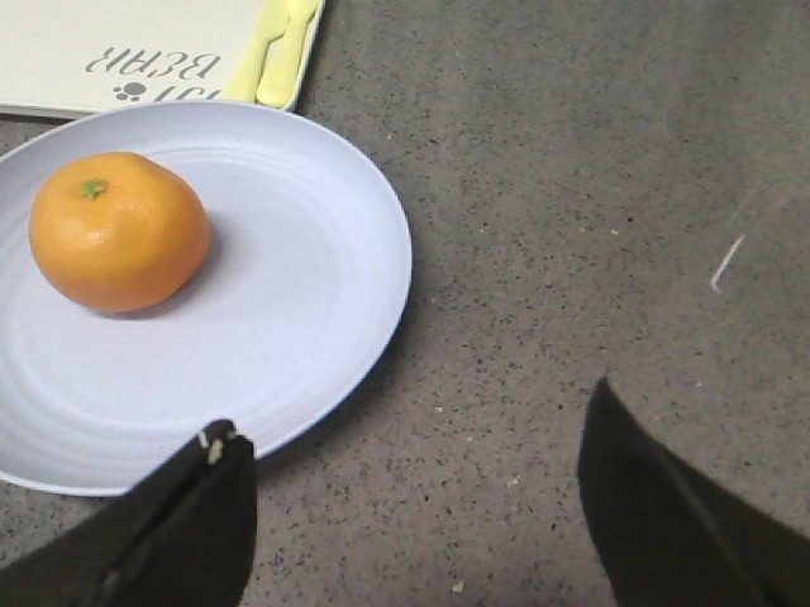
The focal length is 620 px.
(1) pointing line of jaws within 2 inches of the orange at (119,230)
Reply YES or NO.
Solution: NO
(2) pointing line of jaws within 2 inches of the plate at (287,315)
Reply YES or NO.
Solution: NO
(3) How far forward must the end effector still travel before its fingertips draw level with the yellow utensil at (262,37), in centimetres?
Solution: 36.8 centimetres
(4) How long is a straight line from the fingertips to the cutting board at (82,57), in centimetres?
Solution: 41.3 centimetres
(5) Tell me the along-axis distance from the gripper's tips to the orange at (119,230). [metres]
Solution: 0.155 metres
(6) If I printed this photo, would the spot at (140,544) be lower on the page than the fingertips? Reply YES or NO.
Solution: YES
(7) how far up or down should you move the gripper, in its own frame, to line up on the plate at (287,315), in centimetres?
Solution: down by 4.6 centimetres
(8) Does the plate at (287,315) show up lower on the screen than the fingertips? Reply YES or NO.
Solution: NO
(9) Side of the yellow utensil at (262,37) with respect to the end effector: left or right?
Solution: left
